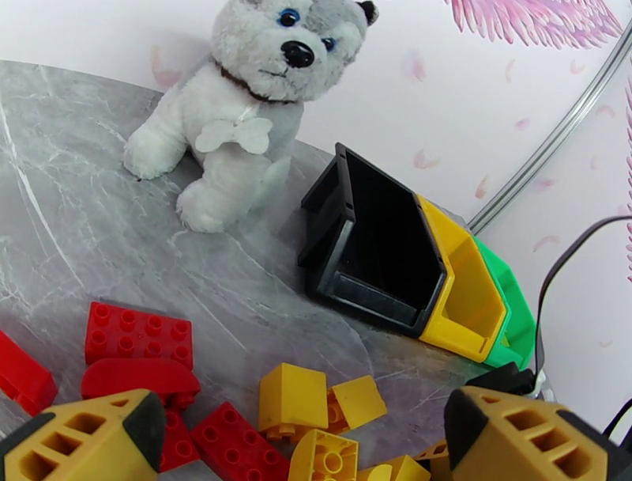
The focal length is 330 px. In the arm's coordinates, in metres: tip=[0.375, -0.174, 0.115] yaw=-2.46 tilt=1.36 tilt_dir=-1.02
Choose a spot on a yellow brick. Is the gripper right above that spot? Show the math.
Yellow brick: pixel (292, 393)
Spot straight below the gripper: (217, 453)
Offset right in the image: about 0.037 m
Offset up in the image: about 0.042 m
Image right, in the arm's axes = (cos(yaw), sin(yaw)) = (cos(-2.46), sin(-2.46)) = (-0.777, -0.630)
Image up, in the arm's axes = (-sin(yaw), cos(yaw)) = (0.630, -0.777)
Move = offset right * image right + offset up * image up = 0.037 * (-0.777, -0.630) + 0.042 * (0.630, -0.777) = (-0.002, -0.056) m
Goal = tip + move = (0.375, -0.174) + (-0.002, -0.056) = (0.373, -0.230) m
Length of the move = sqrt((-0.002)^2 + (-0.056)^2) = 0.056 m
Lined up (within 0.02 m)? 0.056 >= 0.02, so no
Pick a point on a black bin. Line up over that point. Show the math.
Black bin: pixel (370, 258)
Spot straight below the gripper: (217, 453)
Offset right in the image: about 0.150 m
Offset up in the image: about 0.242 m
Image right, in the arm's axes = (cos(yaw), sin(yaw)) = (cos(-2.46), sin(-2.46)) = (-0.777, -0.630)
Image up, in the arm's axes = (-sin(yaw), cos(yaw)) = (0.630, -0.777)
Move = offset right * image right + offset up * image up = 0.150 * (-0.777, -0.630) + 0.242 * (0.630, -0.777) = (0.036, -0.283) m
Goal = tip + move = (0.375, -0.174) + (0.036, -0.283) = (0.411, -0.457) m
Length of the move = sqrt(0.036^2 + (-0.283)^2) = 0.285 m
Lined up to begin with (within 0.02 m)? 0.285 >= 0.02, so no
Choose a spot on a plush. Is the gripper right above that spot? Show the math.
Plush: pixel (280, 52)
Spot straight below the gripper: (217, 453)
Offset right in the image: about -0.052 m (measured parallel to the ground, though from here the point appears right of the landing spot)
Offset up in the image: about 0.172 m
Image right, in the arm's axes = (cos(yaw), sin(yaw)) = (cos(-2.46), sin(-2.46)) = (-0.777, -0.630)
Image up, in the arm's axes = (-sin(yaw), cos(yaw)) = (0.630, -0.777)
Move = offset right * image right + offset up * image up = -0.052 * (-0.777, -0.630) + 0.172 * (0.630, -0.777) = (0.149, -0.101) m
Goal = tip + move = (0.375, -0.174) + (0.149, -0.101) = (0.524, -0.275) m
Length of the move = sqrt(0.149^2 + (-0.101)^2) = 0.180 m
Lined up (within 0.02 m)? 0.180 >= 0.02, so no
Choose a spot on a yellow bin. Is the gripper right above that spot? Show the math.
Yellow bin: pixel (468, 314)
Spot straight below the gripper: (217, 453)
Offset right in the image: about 0.283 m
Offset up in the image: about 0.187 m
Image right, in the arm's axes = (cos(yaw), sin(yaw)) = (cos(-2.46), sin(-2.46)) = (-0.777, -0.630)
Image up, in the arm's axes = (-sin(yaw), cos(yaw)) = (0.630, -0.777)
Move = offset right * image right + offset up * image up = 0.283 * (-0.777, -0.630) + 0.187 * (0.630, -0.777) = (-0.102, -0.324) m
Goal = tip + move = (0.375, -0.174) + (-0.102, -0.324) = (0.273, -0.498) m
Length of the move = sqrt((-0.102)^2 + (-0.324)^2) = 0.340 m
Lined up (within 0.02 m)? 0.340 >= 0.02, so no
